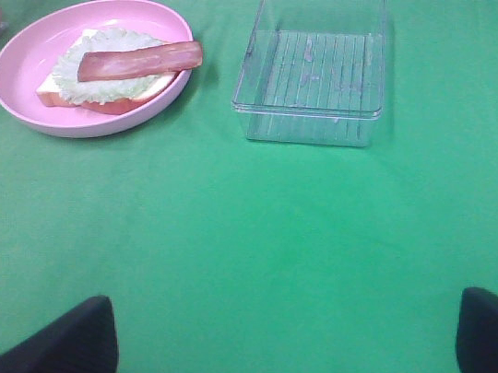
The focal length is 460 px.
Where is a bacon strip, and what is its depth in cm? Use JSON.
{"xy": [172, 57], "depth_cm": 44.3}
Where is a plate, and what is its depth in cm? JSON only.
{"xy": [29, 57], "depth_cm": 50.2}
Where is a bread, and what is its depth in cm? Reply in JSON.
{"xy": [49, 96], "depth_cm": 45.0}
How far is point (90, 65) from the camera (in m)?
0.44
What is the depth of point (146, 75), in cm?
43.7
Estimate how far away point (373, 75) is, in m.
0.47
